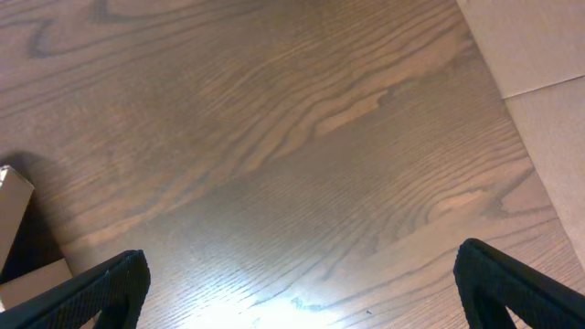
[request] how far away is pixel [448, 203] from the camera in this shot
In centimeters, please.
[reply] 42.1 centimetres
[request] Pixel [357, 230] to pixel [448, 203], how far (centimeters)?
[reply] 13.8 centimetres
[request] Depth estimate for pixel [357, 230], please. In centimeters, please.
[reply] 40.8 centimetres
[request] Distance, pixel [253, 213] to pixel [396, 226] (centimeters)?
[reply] 19.9 centimetres
